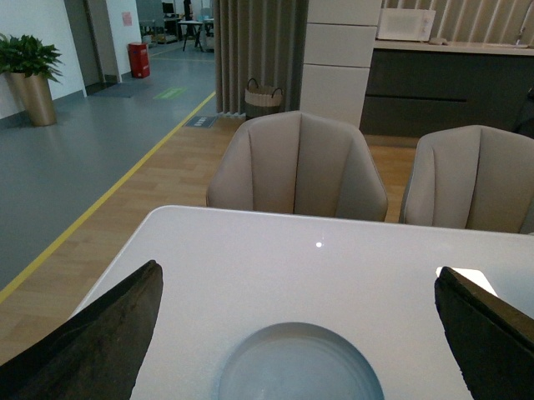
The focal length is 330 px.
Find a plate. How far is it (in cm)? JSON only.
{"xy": [296, 365], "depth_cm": 44.9}
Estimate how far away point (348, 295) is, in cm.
57.2
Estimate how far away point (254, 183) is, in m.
0.928
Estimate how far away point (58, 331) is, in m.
0.069
